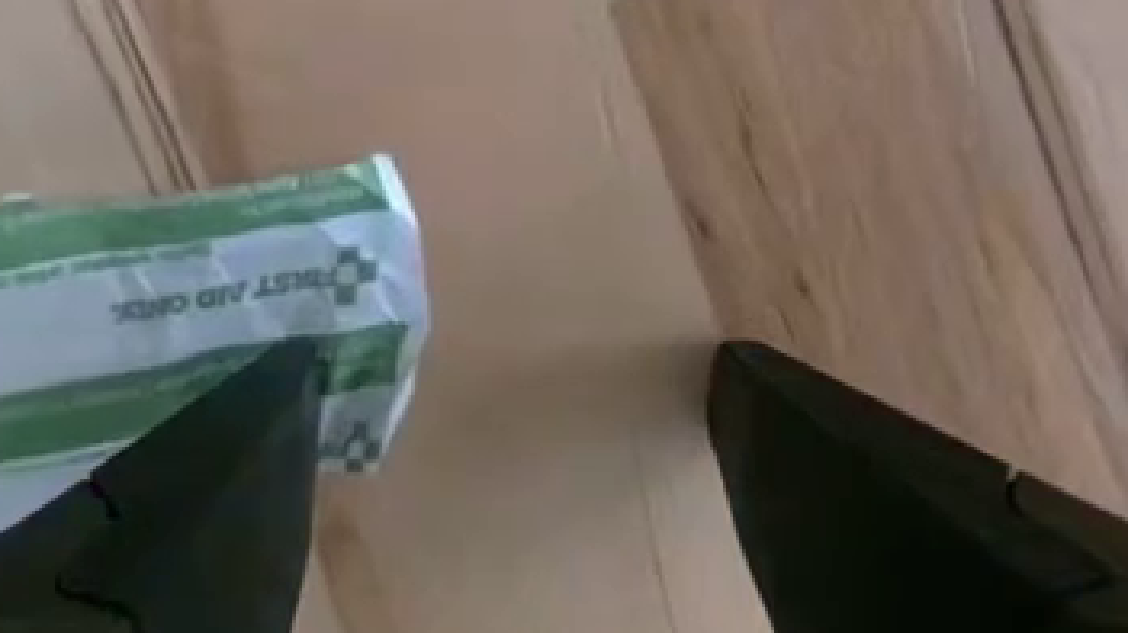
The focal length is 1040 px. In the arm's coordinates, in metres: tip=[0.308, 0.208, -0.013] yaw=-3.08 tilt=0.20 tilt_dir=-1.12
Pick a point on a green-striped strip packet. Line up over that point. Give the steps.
Green-striped strip packet: at (1, 380)
Going straight down, the gripper lands at: (534, 378)
Gap right in the image ≈ -0.053 m
Gap up in the image ≈ 0.002 m
Image right, in the arm's axes = (cos(yaw), sin(yaw)) = (cos(-3.08), sin(-3.08)) = (-0.998, -0.062)
Image up, in the arm's axes = (-sin(yaw), cos(yaw)) = (0.062, -0.998)
Move = gap right × image right + gap up × image up = -0.053 × (-0.998, -0.062) + 0.002 × (0.062, -0.998) = (0.053, 0.001) m
New position = tip + move = (0.308, 0.208) + (0.053, 0.001) = (0.361, 0.209) m
Length of the move = √(0.053² + 0.001²) = 0.053 m
Already lined up (within 0.02 m)? 0.053 ≥ 0.02, so no
